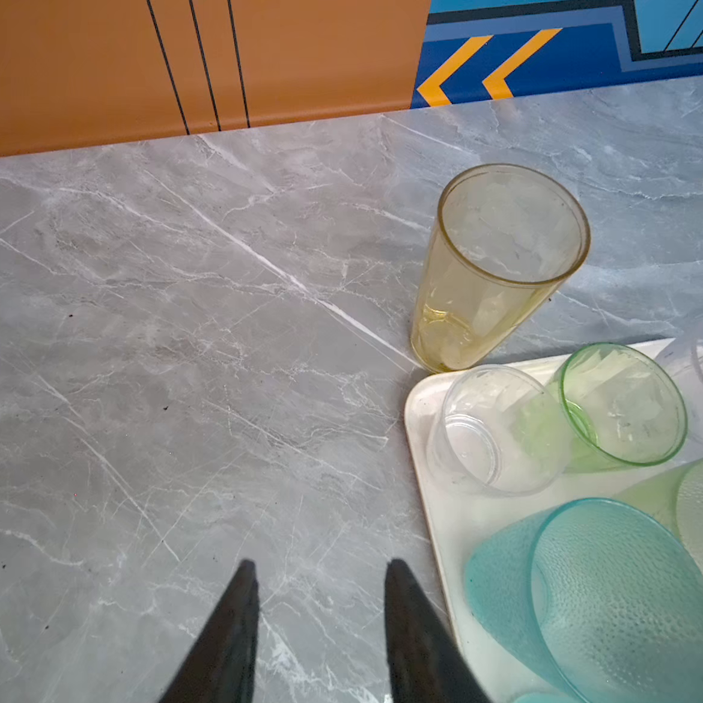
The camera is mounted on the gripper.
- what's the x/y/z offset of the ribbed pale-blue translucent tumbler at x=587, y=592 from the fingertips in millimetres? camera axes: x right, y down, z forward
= (113, 44, 77)
